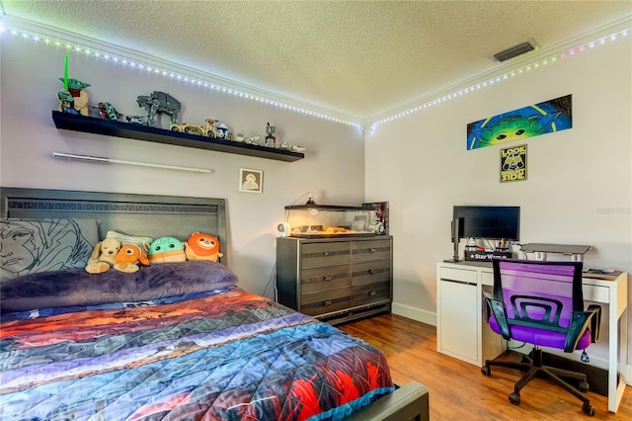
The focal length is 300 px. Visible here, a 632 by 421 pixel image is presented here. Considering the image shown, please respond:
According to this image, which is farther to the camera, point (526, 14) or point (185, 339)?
point (526, 14)

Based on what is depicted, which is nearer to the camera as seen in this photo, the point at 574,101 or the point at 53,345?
the point at 53,345

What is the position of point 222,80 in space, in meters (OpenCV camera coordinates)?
(-0.91, -1.27, 2.96)

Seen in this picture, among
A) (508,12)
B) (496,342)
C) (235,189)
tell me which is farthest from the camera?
(235,189)

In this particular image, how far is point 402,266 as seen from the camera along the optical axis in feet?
11.9

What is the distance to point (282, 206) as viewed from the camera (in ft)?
11.1

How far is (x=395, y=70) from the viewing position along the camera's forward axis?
282 centimetres

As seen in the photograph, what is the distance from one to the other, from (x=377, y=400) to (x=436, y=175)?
8.69 ft

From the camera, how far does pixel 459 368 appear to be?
2.33 metres

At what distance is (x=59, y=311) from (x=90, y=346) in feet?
2.27

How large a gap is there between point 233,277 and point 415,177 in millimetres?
2302

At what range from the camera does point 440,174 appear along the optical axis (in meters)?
3.25

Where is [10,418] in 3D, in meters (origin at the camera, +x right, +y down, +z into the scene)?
(-0.76, 0.52, 0.76)

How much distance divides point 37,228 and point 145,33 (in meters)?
1.57

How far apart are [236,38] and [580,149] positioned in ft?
9.10

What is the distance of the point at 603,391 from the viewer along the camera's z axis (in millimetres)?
1989

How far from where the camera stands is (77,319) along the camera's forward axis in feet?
5.10

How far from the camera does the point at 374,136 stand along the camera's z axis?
4.03 metres

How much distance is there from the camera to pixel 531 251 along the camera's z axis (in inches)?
86.9

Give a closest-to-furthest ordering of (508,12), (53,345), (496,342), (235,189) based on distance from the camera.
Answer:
(53,345) < (508,12) < (496,342) < (235,189)

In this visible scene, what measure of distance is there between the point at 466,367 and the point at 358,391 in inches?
67.9

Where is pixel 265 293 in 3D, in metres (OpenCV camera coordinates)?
(-0.54, 0.87, 3.21)
